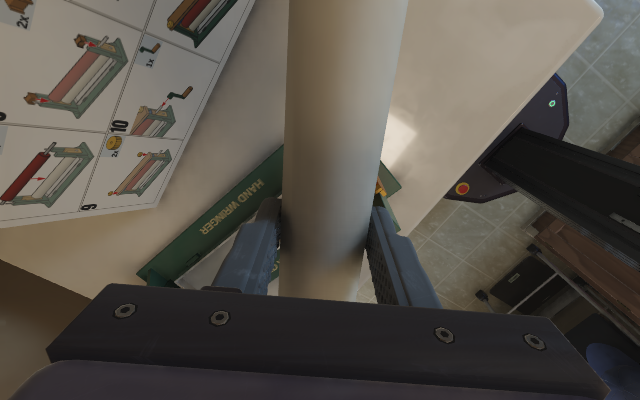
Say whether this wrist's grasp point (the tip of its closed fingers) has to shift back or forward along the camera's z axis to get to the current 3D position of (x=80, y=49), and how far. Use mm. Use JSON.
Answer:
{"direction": "forward", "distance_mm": 65}

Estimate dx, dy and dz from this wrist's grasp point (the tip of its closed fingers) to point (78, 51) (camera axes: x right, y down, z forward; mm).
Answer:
(-184, -122, 65)

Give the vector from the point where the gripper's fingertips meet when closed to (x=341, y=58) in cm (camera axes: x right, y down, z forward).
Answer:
(0.5, -5.8, -6.1)

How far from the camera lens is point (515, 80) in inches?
13.60

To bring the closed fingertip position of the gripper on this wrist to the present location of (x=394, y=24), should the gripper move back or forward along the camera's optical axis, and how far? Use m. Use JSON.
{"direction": "back", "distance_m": 0.059}

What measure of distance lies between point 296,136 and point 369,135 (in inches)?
1.12

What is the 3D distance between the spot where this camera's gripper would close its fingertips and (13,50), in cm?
23.6

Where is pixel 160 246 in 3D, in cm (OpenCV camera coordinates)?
(-23.3, 6.8, 44.4)

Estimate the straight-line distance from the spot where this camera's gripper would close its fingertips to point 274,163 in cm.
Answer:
22.8

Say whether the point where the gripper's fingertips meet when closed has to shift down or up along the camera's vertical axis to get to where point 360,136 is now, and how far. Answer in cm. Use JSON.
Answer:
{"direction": "up", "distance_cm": 3.4}

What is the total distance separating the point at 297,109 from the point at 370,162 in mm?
36

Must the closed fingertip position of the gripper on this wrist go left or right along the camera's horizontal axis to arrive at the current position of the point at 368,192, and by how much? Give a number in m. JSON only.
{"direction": "right", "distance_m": 0.019}

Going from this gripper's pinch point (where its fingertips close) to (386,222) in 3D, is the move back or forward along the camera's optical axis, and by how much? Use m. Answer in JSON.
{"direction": "back", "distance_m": 0.021}

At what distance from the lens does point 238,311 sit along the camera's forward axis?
7.0 centimetres

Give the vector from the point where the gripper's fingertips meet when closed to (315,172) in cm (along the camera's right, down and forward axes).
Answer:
(-0.4, -2.1, -4.3)

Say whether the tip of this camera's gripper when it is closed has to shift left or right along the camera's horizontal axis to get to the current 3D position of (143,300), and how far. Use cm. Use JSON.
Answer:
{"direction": "left", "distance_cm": 4.3}

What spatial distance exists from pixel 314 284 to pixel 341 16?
10.9 centimetres

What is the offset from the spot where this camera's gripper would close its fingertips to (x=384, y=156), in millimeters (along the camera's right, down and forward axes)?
(79, -65, 220)

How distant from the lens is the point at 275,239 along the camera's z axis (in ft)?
0.438

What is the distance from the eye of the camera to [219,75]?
34.8 cm
